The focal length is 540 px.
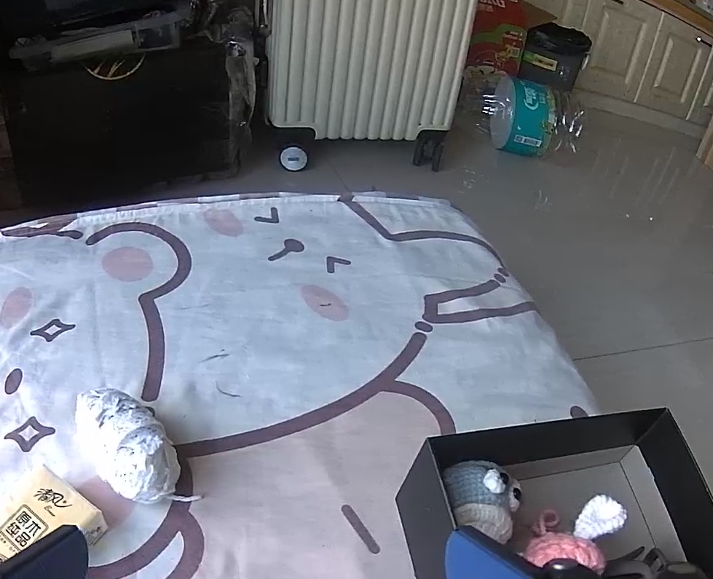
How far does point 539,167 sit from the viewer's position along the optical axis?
1.18 meters

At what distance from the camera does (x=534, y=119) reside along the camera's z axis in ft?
3.63

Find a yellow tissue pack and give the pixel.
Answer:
(43,514)

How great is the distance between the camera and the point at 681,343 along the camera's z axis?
0.82 metres

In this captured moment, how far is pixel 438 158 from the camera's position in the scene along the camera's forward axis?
1.03m

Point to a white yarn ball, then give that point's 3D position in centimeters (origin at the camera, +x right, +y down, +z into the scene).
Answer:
[127,445], at (-13.0, 8.6, 27.8)

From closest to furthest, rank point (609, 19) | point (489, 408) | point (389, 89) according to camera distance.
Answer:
point (489, 408) < point (389, 89) < point (609, 19)

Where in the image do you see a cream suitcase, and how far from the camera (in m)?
[371,4], 0.813 m

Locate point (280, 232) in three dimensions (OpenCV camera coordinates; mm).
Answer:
(-70, -55, 511)

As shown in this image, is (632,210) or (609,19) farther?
(609,19)

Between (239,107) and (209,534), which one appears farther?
(239,107)

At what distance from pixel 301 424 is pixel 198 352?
0.10m

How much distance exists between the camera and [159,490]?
277 mm

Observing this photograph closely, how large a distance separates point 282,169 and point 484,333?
60.9 cm

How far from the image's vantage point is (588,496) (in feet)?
1.13

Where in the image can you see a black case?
(116,113)

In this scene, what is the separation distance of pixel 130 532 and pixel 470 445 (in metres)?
0.20

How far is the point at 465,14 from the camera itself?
862mm

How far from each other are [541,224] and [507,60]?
21.27 inches

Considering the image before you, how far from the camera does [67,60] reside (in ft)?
2.25

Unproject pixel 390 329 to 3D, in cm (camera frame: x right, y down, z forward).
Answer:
(2.8, 3.2, 43.9)

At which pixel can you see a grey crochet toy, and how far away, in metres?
[480, 492], 0.273 metres

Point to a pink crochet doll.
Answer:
(564, 547)
